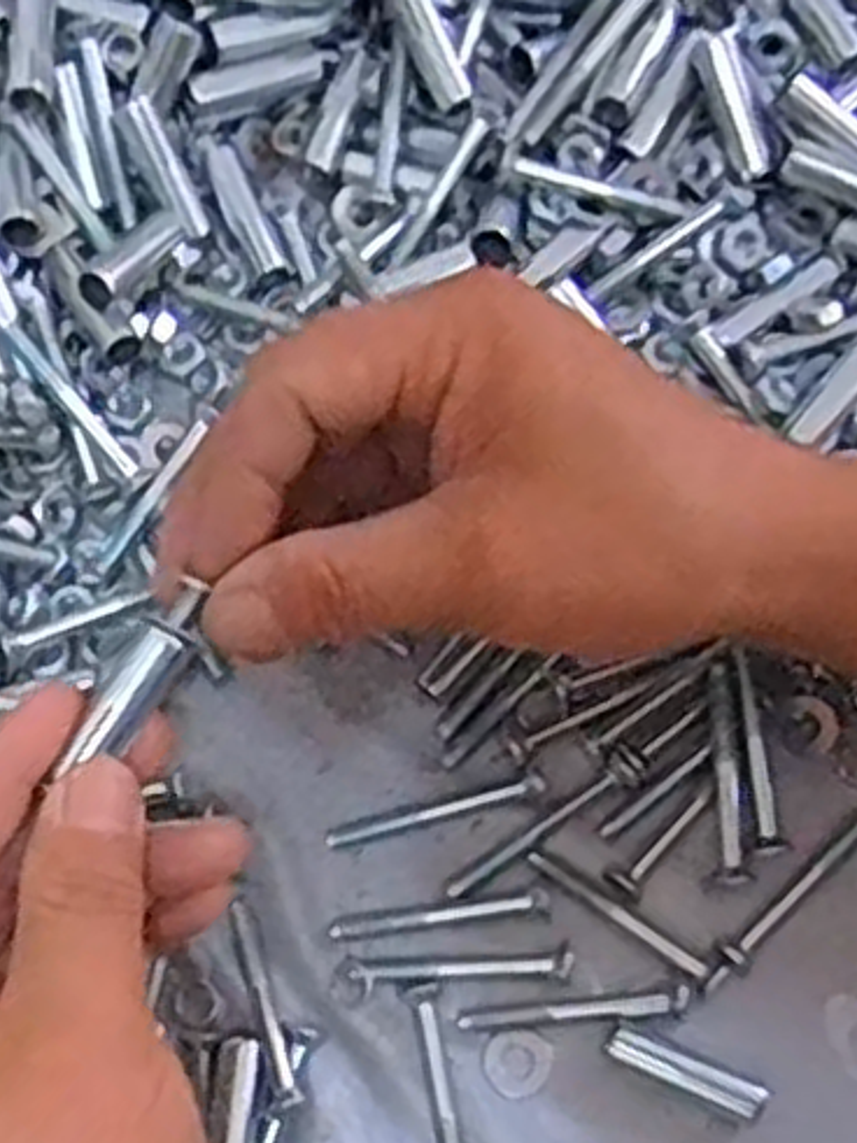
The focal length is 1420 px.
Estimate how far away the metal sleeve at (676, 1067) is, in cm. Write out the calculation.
Opposite edges: (608, 1036), (763, 1110)
Physical size ≈ 4.2 cm
Apparent size = √((763 - 608)² + (1110 - 1036)²) = 172 px
Depth = focal length · physical size / apparent size = 1420 · 4.2 / 172 = 34.7 cm
